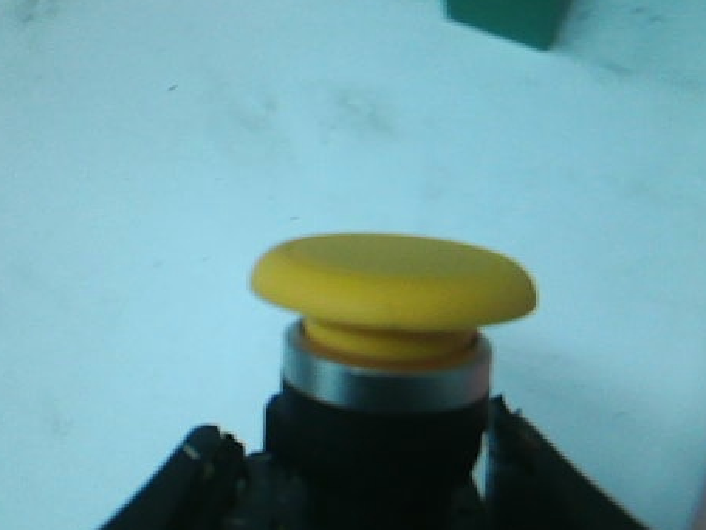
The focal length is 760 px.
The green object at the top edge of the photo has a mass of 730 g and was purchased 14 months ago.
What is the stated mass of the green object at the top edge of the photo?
The stated mass of the green object is 730 g.
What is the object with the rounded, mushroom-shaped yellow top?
A push button
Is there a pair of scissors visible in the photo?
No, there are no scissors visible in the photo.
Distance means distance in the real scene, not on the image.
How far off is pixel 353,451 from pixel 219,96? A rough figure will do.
29 cm
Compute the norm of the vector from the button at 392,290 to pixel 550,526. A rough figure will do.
3 cm
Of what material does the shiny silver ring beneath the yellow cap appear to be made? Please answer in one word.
Metal
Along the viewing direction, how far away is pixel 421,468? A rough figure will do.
10 cm
